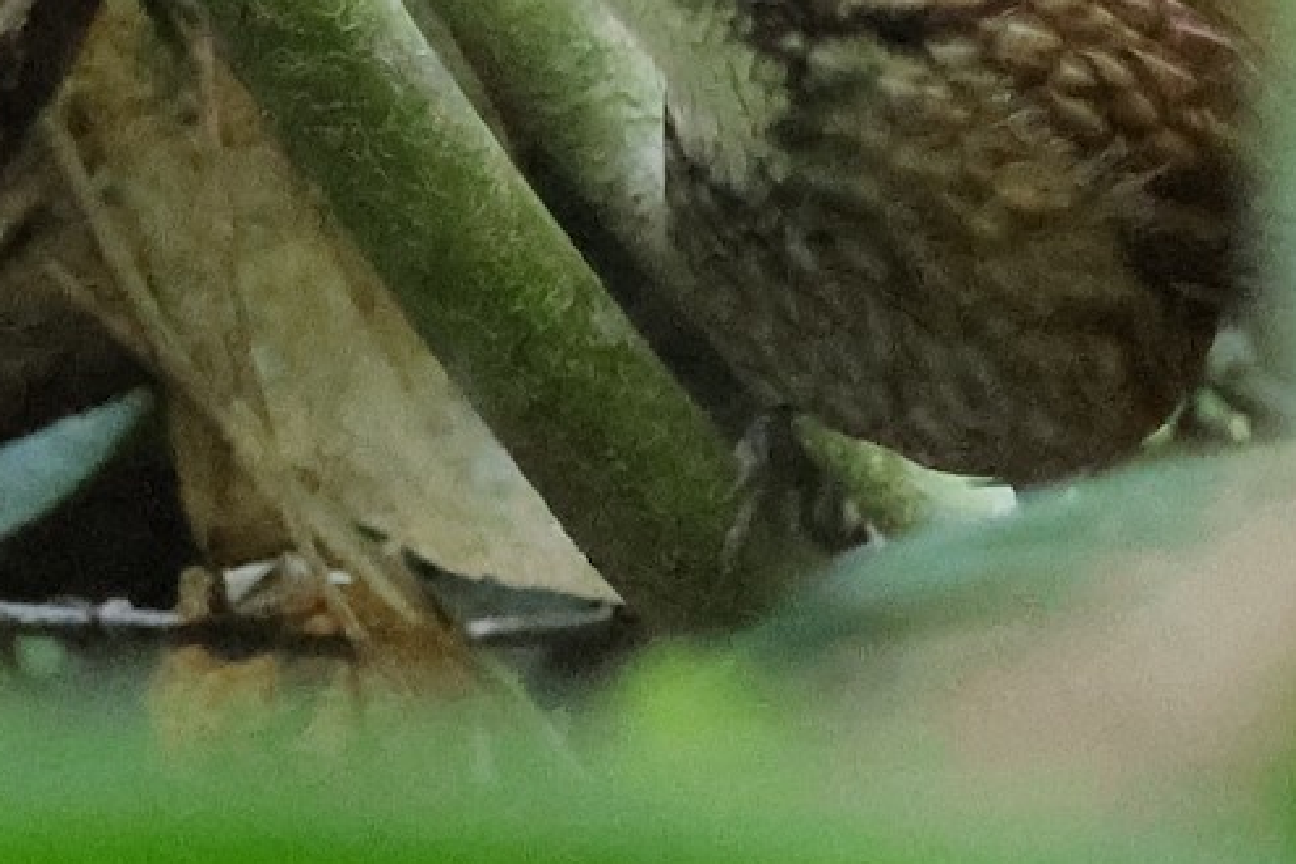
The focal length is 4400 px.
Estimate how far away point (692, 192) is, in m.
0.55
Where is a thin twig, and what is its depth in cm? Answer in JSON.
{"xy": [171, 624], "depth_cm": 48.7}
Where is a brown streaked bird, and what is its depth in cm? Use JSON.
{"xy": [907, 137], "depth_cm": 55.0}
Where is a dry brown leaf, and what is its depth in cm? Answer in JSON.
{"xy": [278, 339], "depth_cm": 53.5}
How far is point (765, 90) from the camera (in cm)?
55.3
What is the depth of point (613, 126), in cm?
55.7
